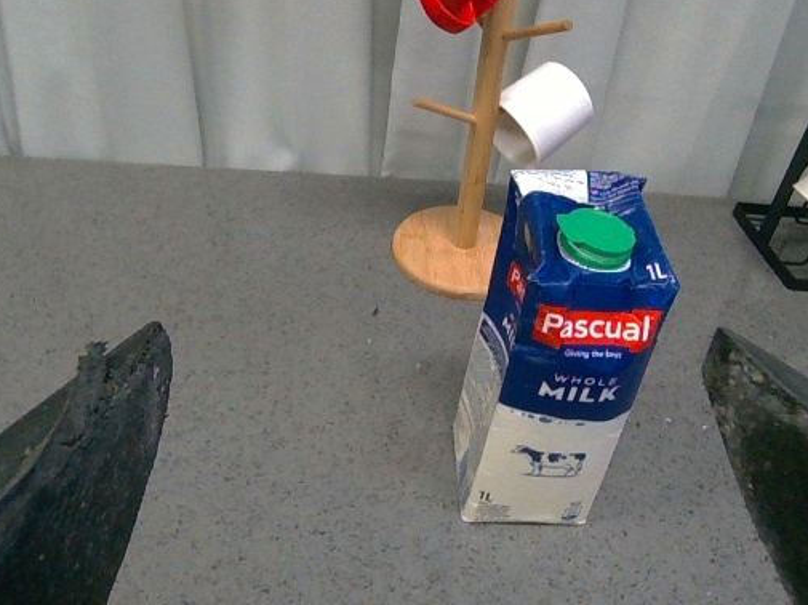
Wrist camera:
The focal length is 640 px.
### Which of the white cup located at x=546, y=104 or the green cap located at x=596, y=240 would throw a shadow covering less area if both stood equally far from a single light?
the green cap

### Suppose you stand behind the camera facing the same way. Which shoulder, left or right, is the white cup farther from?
left

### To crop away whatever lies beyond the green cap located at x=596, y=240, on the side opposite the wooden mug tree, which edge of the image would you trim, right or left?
right

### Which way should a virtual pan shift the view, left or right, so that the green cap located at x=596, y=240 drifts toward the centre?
right

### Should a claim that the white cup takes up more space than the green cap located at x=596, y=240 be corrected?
no

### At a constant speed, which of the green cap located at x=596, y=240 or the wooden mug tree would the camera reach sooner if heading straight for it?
the green cap

